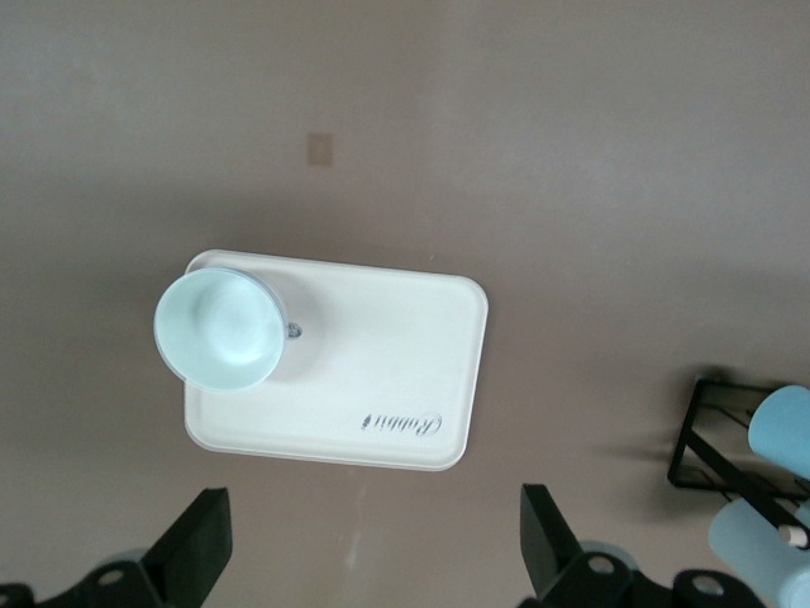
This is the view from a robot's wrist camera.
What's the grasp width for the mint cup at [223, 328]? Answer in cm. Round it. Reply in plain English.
Approximately 12 cm.

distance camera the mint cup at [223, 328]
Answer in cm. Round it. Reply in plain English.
Approximately 50 cm.

